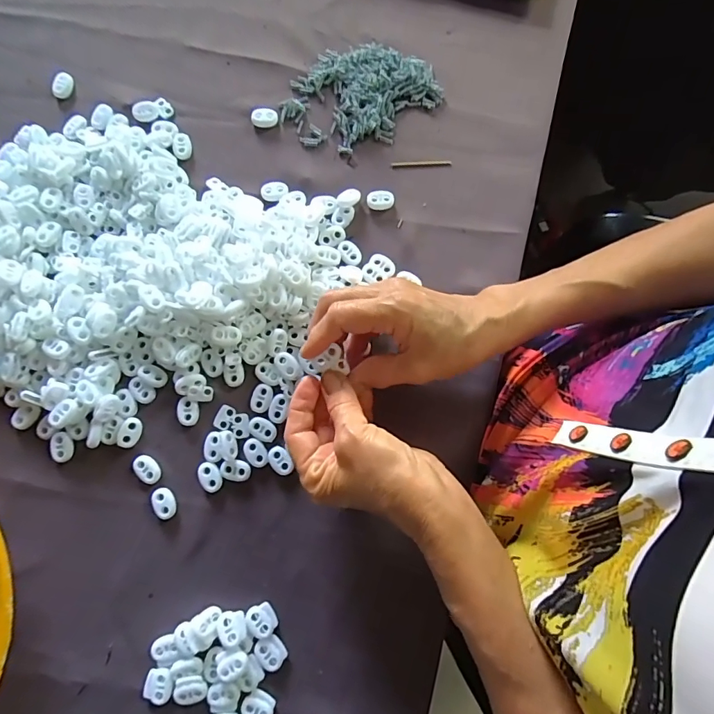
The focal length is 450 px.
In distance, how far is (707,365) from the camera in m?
0.219

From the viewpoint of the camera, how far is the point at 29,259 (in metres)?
0.349

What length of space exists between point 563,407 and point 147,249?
0.323 m

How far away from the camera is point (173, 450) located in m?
0.339

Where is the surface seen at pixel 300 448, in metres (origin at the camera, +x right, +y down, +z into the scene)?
(-0.036, 0.058, 0.286)

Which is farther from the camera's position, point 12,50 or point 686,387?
point 12,50

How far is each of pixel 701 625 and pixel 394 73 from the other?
420 millimetres

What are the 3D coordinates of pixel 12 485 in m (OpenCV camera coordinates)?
(-0.259, 0.097, 0.335)

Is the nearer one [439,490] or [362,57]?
[439,490]

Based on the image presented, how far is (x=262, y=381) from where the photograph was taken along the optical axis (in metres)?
0.344

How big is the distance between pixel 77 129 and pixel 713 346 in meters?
0.483

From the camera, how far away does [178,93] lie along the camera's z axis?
1.289 feet

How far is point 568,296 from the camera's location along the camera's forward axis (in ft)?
0.941

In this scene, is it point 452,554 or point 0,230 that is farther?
point 0,230

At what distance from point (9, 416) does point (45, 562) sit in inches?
4.44

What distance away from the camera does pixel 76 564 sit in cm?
32.9

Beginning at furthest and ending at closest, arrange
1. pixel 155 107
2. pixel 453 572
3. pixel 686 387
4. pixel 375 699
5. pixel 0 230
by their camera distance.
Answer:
pixel 155 107, pixel 0 230, pixel 375 699, pixel 453 572, pixel 686 387

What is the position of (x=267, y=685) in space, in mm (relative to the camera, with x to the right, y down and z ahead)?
(-62, 229, 311)

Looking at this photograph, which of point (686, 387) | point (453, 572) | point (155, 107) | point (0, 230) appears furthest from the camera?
point (155, 107)

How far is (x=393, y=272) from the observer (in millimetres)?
359

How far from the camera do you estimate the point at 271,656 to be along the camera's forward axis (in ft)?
1.022

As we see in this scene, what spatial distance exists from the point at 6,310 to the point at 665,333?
450 mm

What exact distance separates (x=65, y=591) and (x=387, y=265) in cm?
34.5
